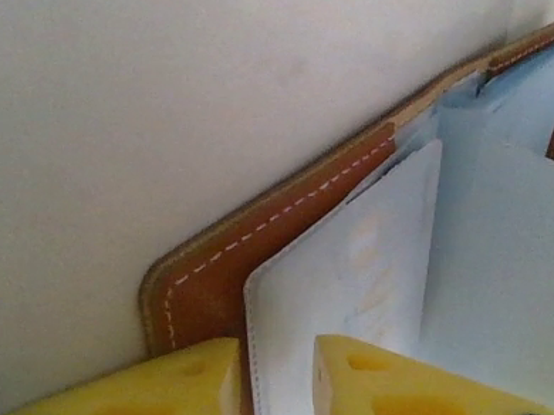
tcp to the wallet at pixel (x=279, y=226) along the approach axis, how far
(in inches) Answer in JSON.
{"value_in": 0.2}
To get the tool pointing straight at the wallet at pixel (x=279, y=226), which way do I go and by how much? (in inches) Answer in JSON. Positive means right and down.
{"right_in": 0.0, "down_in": -0.9}
